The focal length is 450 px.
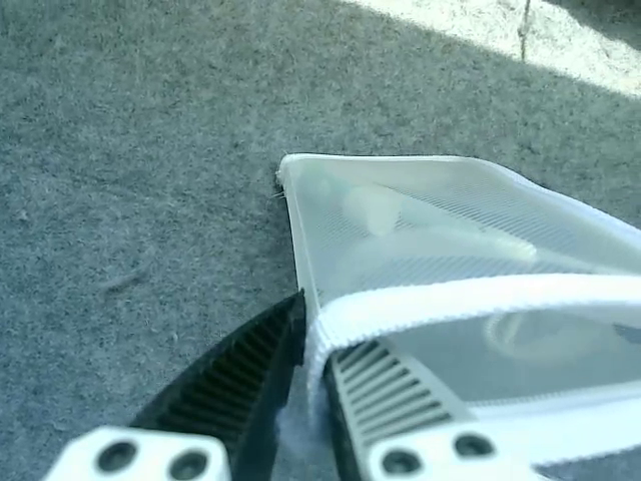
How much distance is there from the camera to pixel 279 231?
29.3 cm

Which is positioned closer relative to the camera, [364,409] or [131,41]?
[364,409]

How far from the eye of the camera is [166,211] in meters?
0.289

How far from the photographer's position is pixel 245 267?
29.0cm

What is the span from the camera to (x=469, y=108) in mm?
303

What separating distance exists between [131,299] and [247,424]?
22.5 cm

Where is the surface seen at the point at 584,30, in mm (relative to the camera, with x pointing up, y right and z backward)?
(144, 182, -311)

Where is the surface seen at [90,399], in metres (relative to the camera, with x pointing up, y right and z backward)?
(-0.099, -0.142, -0.282)

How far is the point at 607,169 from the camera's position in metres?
0.307

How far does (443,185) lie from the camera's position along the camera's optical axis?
0.917ft

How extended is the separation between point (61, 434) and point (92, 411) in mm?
23

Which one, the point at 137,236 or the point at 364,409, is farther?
the point at 137,236

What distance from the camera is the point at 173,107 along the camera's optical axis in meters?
0.292

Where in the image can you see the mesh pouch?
(450, 230)

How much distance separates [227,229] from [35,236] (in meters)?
0.119

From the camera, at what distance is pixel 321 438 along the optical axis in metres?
0.108

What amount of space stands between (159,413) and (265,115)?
0.779 ft

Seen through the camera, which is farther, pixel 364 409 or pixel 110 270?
pixel 110 270
